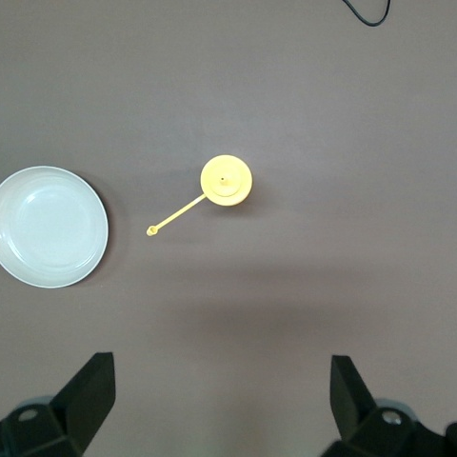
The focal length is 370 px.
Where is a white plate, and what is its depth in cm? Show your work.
Position in the image: (45, 218)
Opposite edges: (20, 279), (73, 173)
Apparent size = sqrt((73 - 20)^2 + (279 - 173)^2) = 119 px
Real size: about 19.8 cm
Depth = focal length * real size / apparent size = 370 * 19.8 / 119 = 61.6 cm
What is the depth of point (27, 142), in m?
0.602
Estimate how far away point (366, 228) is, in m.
0.619
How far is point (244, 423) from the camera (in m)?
0.654
